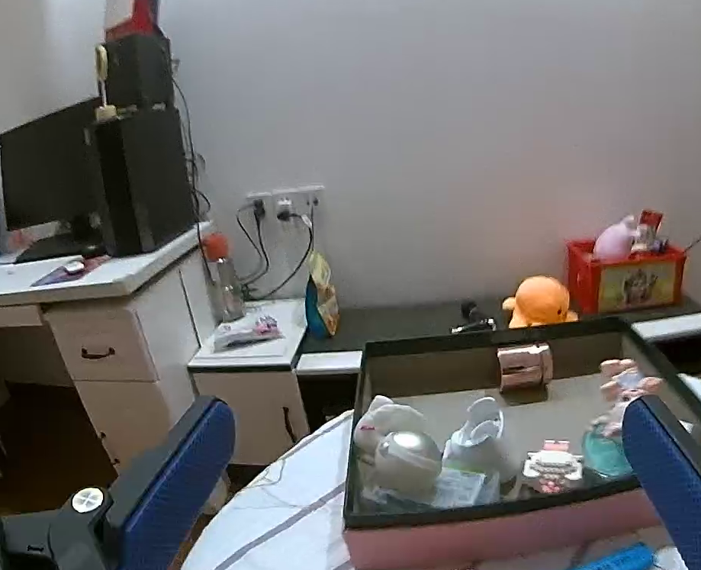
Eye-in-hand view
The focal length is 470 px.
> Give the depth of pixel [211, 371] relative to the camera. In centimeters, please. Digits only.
116.8
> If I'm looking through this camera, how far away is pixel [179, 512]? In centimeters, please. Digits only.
8.4
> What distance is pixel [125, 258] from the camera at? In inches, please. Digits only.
44.2
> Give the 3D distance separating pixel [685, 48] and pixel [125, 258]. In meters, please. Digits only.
1.758
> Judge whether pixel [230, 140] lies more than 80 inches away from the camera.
no
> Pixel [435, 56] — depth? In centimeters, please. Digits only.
119.4
